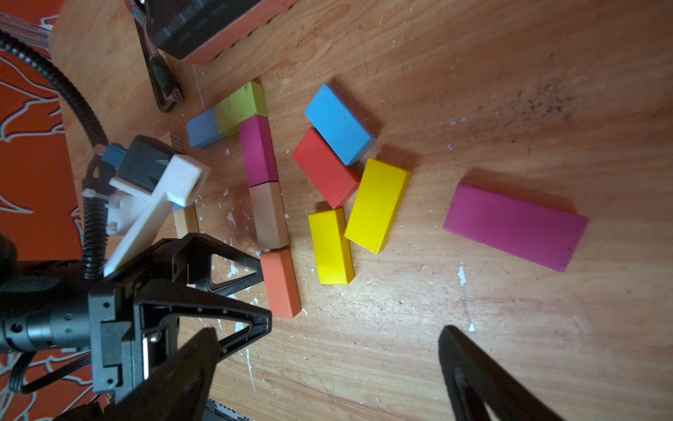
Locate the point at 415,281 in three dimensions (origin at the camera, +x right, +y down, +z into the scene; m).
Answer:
(0.065, 0.053, 0.178)

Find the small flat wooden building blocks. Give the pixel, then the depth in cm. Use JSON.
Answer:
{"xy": [376, 206], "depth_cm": 17.1}

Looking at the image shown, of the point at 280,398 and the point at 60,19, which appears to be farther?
the point at 60,19

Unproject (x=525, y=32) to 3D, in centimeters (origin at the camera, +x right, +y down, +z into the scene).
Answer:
(11.1, -9.2, 13.3)

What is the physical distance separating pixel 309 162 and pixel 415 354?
0.544 ft

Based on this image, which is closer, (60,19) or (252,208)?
(252,208)

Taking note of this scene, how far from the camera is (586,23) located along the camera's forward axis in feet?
0.397

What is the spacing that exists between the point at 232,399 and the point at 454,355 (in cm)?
35.1

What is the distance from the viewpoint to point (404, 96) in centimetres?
17.0

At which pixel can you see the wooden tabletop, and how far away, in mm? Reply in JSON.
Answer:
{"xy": [509, 91], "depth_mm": 139}

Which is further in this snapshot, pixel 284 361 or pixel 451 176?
pixel 284 361

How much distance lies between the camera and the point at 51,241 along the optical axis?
573 millimetres

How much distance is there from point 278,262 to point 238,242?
0.078m

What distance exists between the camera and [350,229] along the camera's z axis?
0.602ft

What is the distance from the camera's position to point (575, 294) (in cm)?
13.3

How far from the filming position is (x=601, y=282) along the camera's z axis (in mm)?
127

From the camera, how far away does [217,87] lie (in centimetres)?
27.5

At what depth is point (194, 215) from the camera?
0.317 m

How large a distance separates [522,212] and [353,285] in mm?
130
